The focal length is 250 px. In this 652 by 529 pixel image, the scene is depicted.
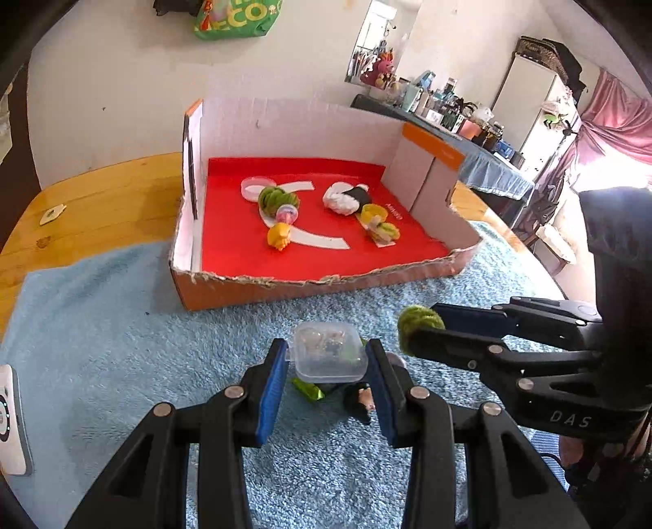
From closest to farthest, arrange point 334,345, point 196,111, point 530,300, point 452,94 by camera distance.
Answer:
point 334,345 < point 530,300 < point 196,111 < point 452,94

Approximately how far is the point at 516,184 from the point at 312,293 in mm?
1612

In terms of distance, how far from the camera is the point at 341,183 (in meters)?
0.330

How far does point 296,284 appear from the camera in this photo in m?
0.146

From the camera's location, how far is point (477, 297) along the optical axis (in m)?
0.248

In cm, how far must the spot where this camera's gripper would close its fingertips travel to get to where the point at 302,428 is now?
5.6

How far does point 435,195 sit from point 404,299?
15.3 centimetres

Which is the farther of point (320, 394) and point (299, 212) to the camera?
point (299, 212)

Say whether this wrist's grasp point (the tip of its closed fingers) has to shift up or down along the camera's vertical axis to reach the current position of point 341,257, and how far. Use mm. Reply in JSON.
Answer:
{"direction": "up", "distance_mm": 57}

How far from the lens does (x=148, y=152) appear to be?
2.892ft

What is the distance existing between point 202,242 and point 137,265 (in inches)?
2.59

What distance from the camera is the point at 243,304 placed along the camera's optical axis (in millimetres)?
178

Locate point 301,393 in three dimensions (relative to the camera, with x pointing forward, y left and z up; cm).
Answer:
(14.7, 1.6, -7.1)

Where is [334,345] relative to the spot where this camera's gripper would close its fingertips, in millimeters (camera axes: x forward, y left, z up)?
(-15, -4, 5)

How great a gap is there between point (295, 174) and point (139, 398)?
30.9 centimetres

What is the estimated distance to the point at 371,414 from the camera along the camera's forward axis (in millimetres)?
148

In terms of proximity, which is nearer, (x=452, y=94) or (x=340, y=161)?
(x=340, y=161)

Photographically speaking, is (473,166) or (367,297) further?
(473,166)

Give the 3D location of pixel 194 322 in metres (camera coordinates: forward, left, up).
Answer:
(0.159, 0.094, -0.028)

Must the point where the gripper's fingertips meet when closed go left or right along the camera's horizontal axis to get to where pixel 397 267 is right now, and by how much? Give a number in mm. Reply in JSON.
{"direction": "right", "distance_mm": 48}

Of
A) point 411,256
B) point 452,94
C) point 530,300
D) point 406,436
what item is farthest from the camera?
point 452,94

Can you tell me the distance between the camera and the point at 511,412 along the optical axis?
6.9 cm

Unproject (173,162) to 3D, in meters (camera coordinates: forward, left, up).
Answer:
(0.304, 0.239, 0.187)

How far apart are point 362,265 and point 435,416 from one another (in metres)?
0.169

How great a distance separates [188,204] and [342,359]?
0.182m

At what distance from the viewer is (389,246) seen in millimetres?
254

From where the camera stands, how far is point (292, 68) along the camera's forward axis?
0.861 m
